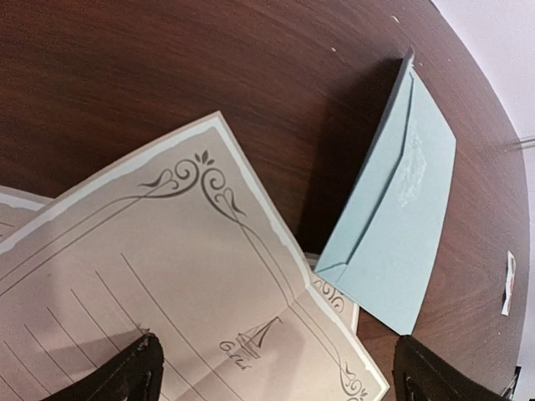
I need to know whether the paper at pixel x=171, y=244 is less than 110 mm from the hand's fingertips. Answer yes or no.
=> yes
Checking alignment with the light blue envelope at pixel x=378, y=256: does the arm go left or right?
=> right
if the hand moves 200 mm straight ahead, does it still fall short of the light blue envelope at pixel x=378, y=256
Answer yes or no.
=> no
